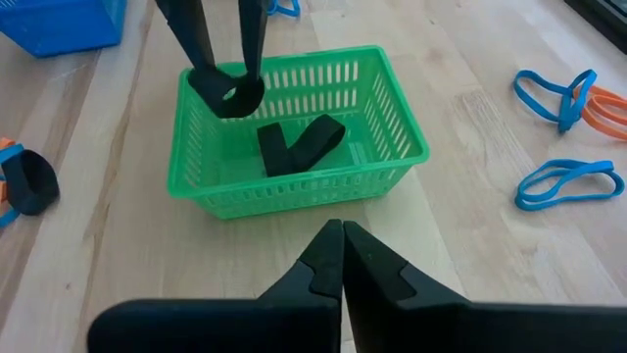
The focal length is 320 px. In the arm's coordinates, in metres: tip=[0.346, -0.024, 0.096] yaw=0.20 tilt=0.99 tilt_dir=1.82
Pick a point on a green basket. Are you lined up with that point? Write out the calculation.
Green basket: at (367, 118)
Where the gripper would land if it went straight down: (345, 307)
Offset right in the image ≈ 0.025 m
Offset up in the image ≈ 0.145 m
Image right, in the arm's axes = (cos(yaw), sin(yaw)) = (cos(0.20), sin(0.20)) = (0.980, 0.199)
Image up, in the arm's axes = (-sin(yaw), cos(yaw)) = (-0.199, 0.980)
Move = offset right · image right + offset up · image up = 0.025 · (0.980, 0.199) + 0.145 · (-0.199, 0.980) = (-0.004, 0.147) m
Goal = tip + move = (0.346, -0.024) + (-0.004, 0.147) = (0.342, 0.123) m
Length of the move = √((-0.004)² + 0.147²) = 0.147 m
Lined up (within 0.02 m)? 0.147 ≥ 0.02, so no
